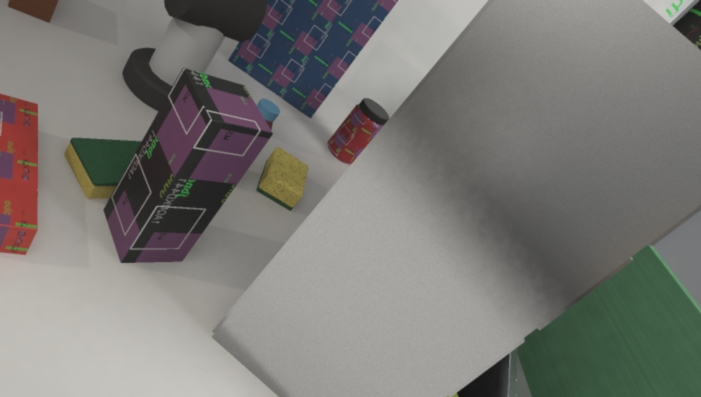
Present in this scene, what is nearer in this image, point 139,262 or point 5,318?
point 5,318

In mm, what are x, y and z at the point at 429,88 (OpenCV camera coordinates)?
(57, -79, 374)

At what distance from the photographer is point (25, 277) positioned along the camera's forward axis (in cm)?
44.6

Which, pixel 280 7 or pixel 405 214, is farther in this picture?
pixel 280 7

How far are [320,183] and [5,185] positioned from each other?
1.631ft

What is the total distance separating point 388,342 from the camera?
1.505 feet

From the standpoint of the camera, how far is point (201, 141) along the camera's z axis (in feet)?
1.455

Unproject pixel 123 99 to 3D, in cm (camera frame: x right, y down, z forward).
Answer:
(-31.0, -13.5, 71.0)

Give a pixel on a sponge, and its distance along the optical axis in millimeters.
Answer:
(283,179), 753 millimeters

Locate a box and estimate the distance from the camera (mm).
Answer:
[184, 168], 459 mm

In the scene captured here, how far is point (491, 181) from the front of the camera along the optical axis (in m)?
0.383

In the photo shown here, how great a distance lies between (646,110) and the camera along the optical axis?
33.7 centimetres

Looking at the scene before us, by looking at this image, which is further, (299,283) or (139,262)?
(139,262)

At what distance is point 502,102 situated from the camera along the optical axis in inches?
14.26

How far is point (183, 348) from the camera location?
0.493 meters

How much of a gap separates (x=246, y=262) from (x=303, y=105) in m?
0.482

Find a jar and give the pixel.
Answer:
(357, 131)

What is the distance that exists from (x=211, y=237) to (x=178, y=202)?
0.142 m

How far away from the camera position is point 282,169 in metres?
0.771

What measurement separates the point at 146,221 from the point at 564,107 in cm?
37.2
